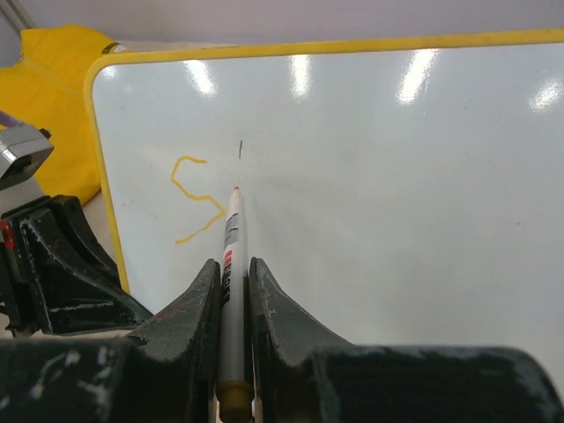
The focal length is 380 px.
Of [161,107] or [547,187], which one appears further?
[161,107]

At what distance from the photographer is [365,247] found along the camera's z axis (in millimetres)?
241

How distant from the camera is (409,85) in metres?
0.20

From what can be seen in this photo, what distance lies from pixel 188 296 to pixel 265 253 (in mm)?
152

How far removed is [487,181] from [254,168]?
12.7cm

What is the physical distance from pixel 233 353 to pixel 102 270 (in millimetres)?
231

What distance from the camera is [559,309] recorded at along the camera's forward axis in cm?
23.1

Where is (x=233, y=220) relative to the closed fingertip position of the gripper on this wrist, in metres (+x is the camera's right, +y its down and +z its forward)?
(-0.005, -0.017, 0.028)

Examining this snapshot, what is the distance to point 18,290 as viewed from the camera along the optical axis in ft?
0.86

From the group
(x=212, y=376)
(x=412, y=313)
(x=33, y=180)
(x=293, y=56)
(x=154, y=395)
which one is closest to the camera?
(x=154, y=395)

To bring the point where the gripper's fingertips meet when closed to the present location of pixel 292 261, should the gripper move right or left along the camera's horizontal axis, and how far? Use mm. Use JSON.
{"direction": "right", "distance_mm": 24}

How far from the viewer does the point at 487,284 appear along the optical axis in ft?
0.77

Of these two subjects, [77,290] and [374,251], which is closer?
[374,251]

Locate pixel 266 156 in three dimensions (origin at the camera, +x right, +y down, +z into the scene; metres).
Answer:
(-0.010, -0.033, 0.227)

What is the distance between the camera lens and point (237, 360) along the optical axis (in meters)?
0.10

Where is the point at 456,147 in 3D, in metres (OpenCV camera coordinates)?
(0.090, -0.033, 0.206)

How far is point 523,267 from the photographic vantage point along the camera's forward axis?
0.740ft

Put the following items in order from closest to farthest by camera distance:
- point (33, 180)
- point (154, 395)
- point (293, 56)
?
point (154, 395) < point (293, 56) < point (33, 180)

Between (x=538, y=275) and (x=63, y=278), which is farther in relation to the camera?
(x=63, y=278)

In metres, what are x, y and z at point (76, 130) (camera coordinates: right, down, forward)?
(-0.279, -0.110, 0.493)

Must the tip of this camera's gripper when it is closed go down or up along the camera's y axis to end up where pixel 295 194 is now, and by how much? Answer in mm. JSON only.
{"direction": "up", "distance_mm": 32}

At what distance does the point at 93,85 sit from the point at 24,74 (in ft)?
1.40

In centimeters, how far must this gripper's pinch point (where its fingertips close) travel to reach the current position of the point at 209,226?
11.0

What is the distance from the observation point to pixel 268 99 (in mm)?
214

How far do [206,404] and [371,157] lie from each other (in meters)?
0.17

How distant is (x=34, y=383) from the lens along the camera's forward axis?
2.9cm
